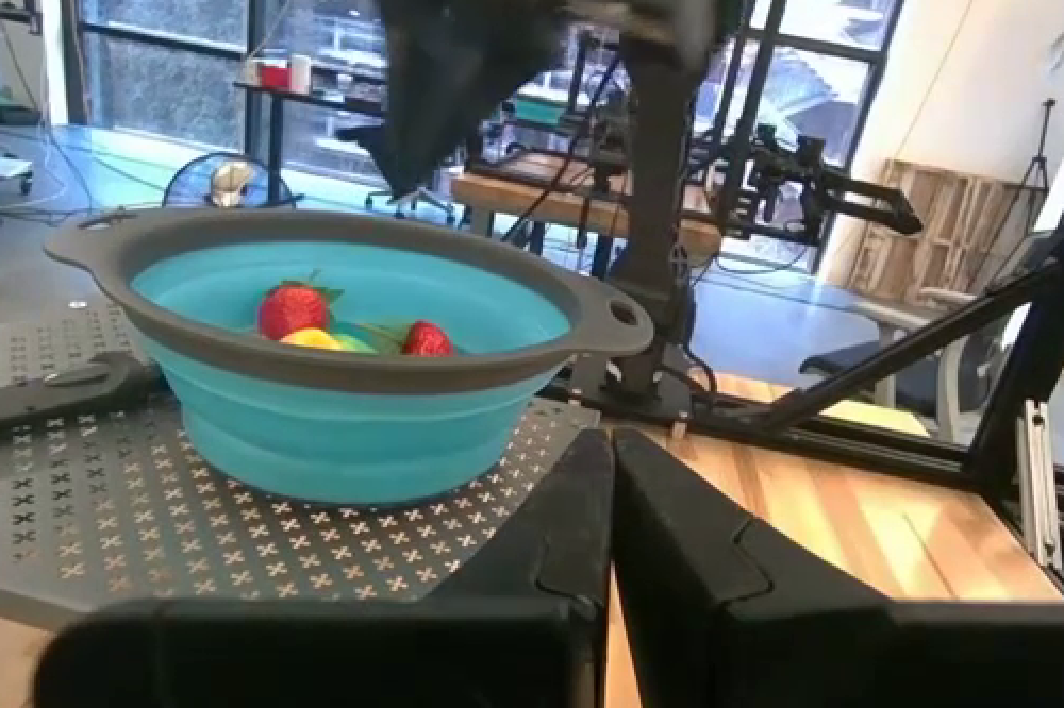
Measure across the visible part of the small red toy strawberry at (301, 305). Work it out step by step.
True size ≈ 3.2 cm
Endpoints: (257, 316), (326, 299)
Apparent size = √((326 - 257)² + (316 - 299)²) = 71 px
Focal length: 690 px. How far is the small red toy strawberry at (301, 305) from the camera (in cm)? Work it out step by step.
Distance from the camera = focal length · true size / apparent size = 690 · 3.2 / 71 = 31.1 cm
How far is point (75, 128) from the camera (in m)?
4.177
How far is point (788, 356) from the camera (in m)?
3.050
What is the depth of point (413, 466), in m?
0.253
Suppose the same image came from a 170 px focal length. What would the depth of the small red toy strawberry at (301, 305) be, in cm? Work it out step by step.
Distance from the camera = focal length · true size / apparent size = 170 · 3.2 / 71 = 7.7 cm
